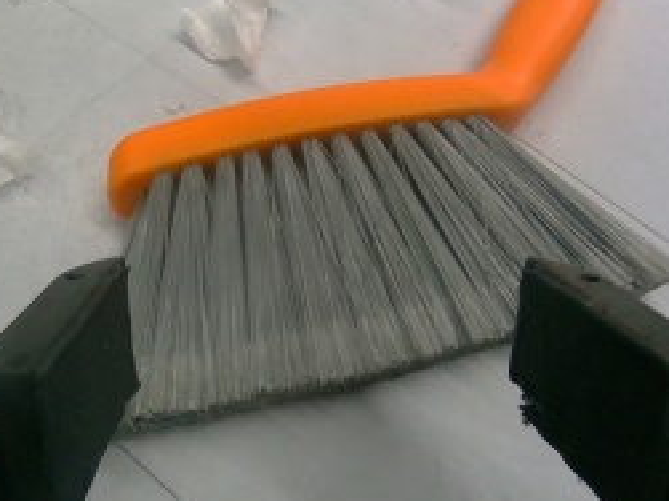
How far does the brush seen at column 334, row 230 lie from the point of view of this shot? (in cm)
Roughly 14.0 centimeters.
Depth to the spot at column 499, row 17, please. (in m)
Roughly 0.215 meters.
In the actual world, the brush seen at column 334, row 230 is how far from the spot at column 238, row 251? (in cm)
Roughly 2.4 centimeters.
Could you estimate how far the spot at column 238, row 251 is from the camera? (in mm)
Roughly 135 millimeters.
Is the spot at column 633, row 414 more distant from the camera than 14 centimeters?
No.
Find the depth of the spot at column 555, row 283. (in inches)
Roughly 3.5 inches.
